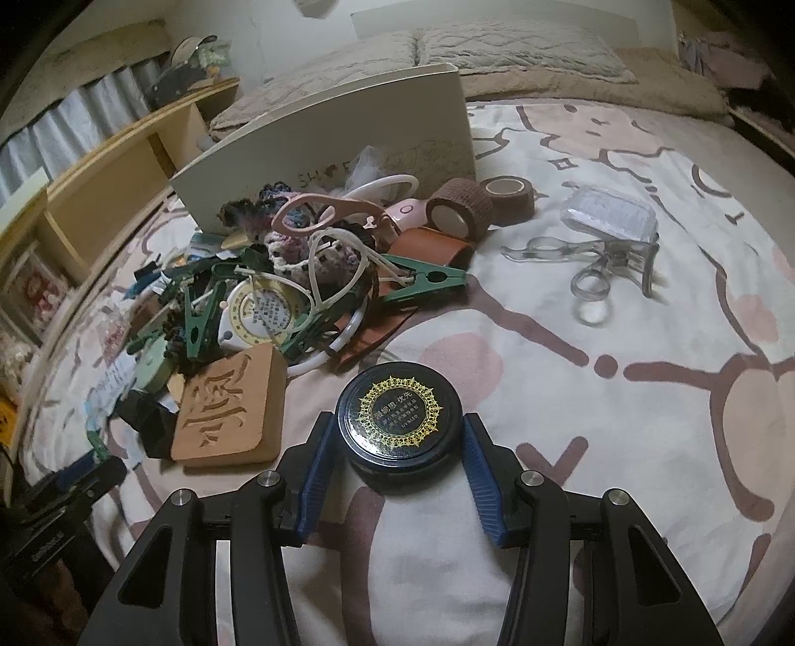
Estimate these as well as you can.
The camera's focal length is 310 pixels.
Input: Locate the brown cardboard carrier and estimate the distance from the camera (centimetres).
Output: No brown cardboard carrier in view, so I can't say.
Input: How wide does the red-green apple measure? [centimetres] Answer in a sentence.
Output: The camera can't see the red-green apple from here.
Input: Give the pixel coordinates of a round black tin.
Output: (400,413)
